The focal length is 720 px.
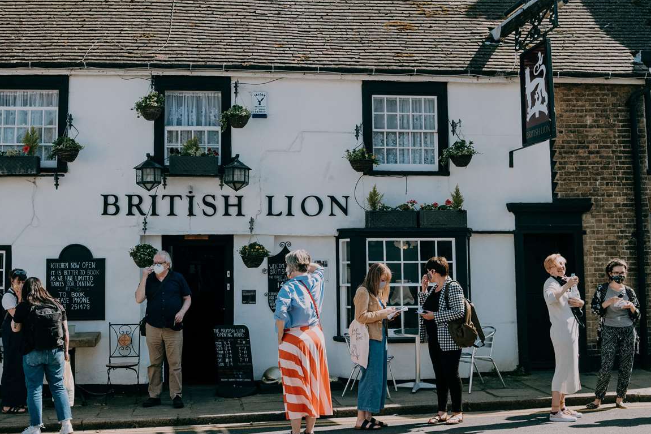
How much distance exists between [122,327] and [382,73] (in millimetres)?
5833

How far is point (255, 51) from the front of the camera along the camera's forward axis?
11814 millimetres

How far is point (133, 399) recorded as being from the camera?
10.3 metres

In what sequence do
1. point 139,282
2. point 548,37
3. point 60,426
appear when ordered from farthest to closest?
point 548,37
point 139,282
point 60,426

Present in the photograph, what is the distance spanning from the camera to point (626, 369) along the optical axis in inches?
368

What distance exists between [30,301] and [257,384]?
3.97 m

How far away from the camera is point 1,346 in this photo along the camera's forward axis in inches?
416

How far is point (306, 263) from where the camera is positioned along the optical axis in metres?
7.62

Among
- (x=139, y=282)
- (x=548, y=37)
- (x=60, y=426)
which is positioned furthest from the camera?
(x=548, y=37)

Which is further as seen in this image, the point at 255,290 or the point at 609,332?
the point at 255,290

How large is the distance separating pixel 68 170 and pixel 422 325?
592 centimetres

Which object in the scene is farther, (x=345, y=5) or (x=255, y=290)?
(x=345, y=5)

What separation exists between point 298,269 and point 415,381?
428 cm

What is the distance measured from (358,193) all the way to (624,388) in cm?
476

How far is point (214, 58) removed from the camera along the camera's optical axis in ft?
37.7

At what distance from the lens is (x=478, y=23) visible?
43.7ft

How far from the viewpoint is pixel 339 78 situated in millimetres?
11790

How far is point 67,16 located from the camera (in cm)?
1229

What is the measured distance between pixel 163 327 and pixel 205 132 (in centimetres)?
344

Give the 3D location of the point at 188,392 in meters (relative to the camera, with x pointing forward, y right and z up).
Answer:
(10.70, -2.06, -2.63)

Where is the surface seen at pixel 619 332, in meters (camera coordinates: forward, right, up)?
(9.37, 3.73, -1.47)

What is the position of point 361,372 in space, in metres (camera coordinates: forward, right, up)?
(8.26, 0.40, -1.77)

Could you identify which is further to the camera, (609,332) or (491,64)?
(491,64)
